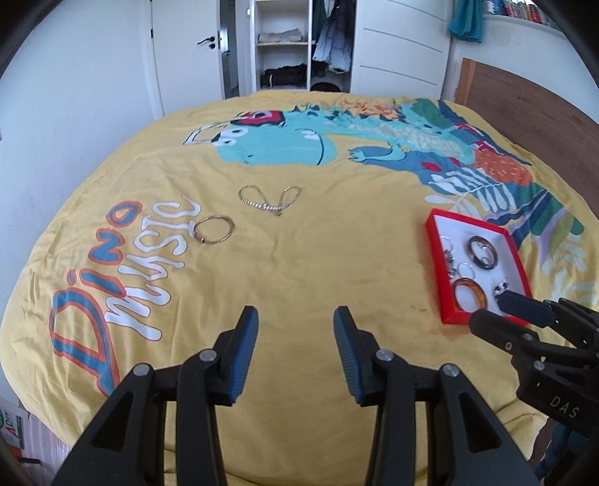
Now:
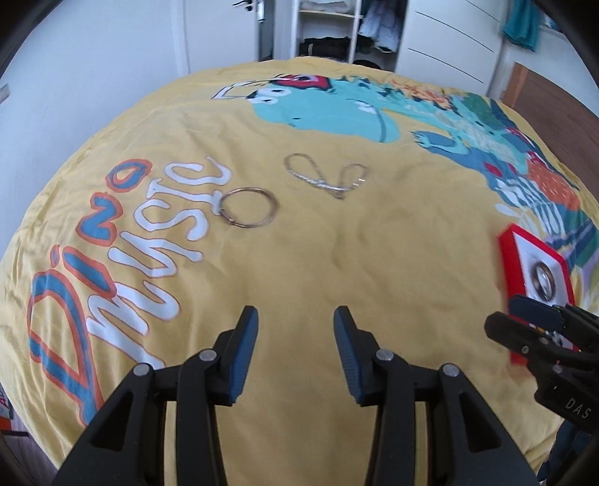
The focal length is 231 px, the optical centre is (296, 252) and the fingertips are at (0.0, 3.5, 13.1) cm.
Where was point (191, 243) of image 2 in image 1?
[176, 257]
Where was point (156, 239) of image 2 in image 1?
[152, 256]
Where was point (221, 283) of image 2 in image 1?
[196, 278]
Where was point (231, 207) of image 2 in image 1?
[202, 231]
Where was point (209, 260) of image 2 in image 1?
[188, 266]
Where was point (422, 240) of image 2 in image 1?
[343, 236]
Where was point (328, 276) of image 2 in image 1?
[268, 268]
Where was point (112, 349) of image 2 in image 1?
[125, 328]
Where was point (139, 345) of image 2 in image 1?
[143, 324]
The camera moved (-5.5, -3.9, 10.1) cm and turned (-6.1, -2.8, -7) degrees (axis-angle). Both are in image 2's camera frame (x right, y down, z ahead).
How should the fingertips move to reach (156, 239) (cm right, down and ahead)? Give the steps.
Match in image 1: (152, 256)
Lens distortion: significant, but it mostly cancels in the depth
Without the rotation = (152, 256) rotated by (6.1, 2.8, 7) degrees = (168, 215)
Shift in y = 215 − 239 = -24 px
Pixels from centre = 215 − 252 = -37 px
Depth = (focal length × move down − pixels from centre × move ahead) / shift = (231 × (-3.9) − (-37) × 10.1) / (-24) = (-900.9 − (-373.7)) / (-24) = -527.2 / (-24) = 22.0 cm
Right of the camera ≈ -15.4 cm
Down from the camera ≈ -1.5 cm
Offset = (right, down, depth) − fingertips = (-15.4, -1.5, 22.0) − (0.0, 3.5, 13.1) = (-15.4, -5.0, 8.9) cm
Between the fingers? no
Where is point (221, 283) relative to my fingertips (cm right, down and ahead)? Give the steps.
Match in image 1: (196, 278)
Lens distortion: small
Without the rotation = (196, 278) rotated by (6.1, 2.8, 7) degrees = (209, 242)
Shift in y = 242 − 283 = -41 px
Pixels from centre = 242 − 252 = -10 px
Depth = (focal length × move down − pixels from centre × move ahead) / shift = (231 × (-3.9) − (-10) × 10.1) / (-41) = (-900.9 − (-101)) / (-41) = -799.9 / (-41) = 19.5 cm
Right of the camera ≈ -6.6 cm
Down from the camera ≈ 2.8 cm
Offset = (right, down, depth) − fingertips = (-6.6, 2.8, 19.5) − (0.0, 3.5, 13.1) = (-6.6, -0.7, 6.4) cm
Between the fingers? no
